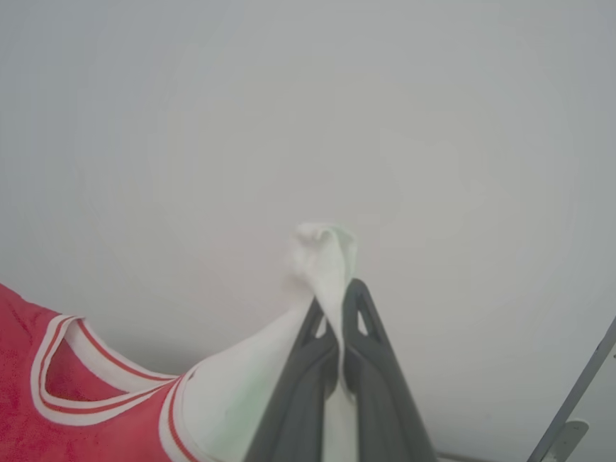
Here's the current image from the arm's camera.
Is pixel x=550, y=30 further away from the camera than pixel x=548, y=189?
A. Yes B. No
B
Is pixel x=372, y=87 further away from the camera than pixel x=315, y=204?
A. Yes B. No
B
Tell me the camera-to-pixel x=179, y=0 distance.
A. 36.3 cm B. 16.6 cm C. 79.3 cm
A
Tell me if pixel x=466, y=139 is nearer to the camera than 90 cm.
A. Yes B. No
A
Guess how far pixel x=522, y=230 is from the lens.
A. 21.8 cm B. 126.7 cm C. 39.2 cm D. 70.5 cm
C
